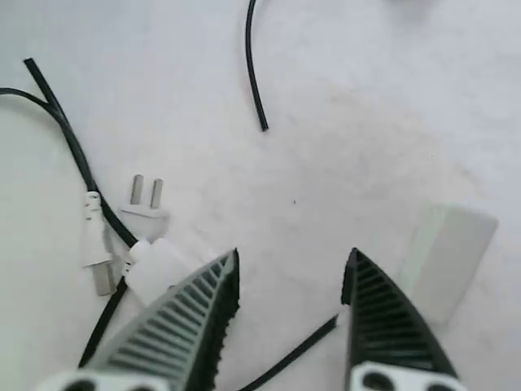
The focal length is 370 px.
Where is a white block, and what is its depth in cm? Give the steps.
Position in the image: (445, 244)
Opposite edges: (409, 246), (472, 277)
Span in pixels = √((472 − 409)² + (277 − 246)²) = 70 px
True span ≈ 2.8 cm
Depth = focal length × true span ÷ span in pixels = 370 × 2.8 ÷ 70 = 14.8 cm
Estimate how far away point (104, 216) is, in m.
0.18
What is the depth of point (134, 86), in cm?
17.8
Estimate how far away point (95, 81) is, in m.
0.18
